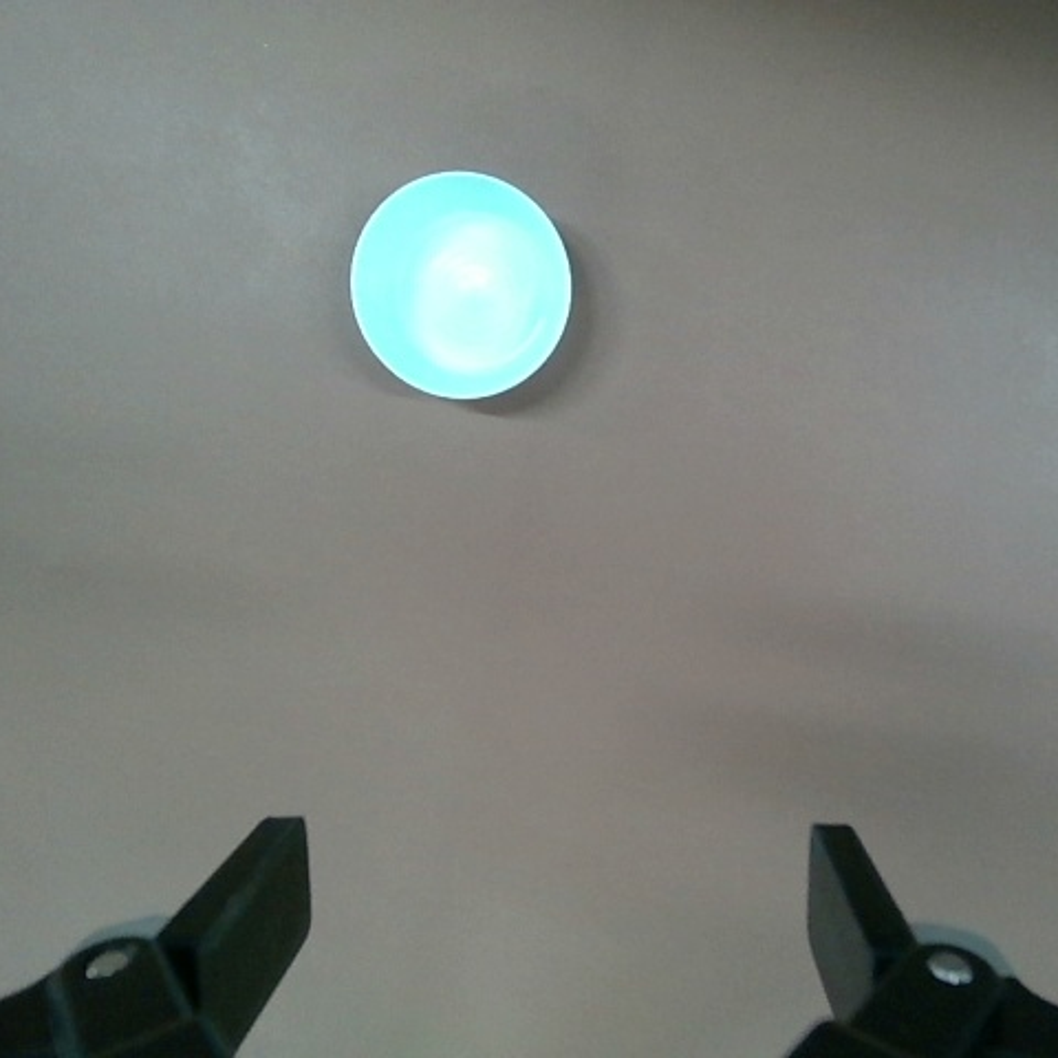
the blue bowl width, estimated: 12 cm
camera-to-blue bowl distance: 50 cm
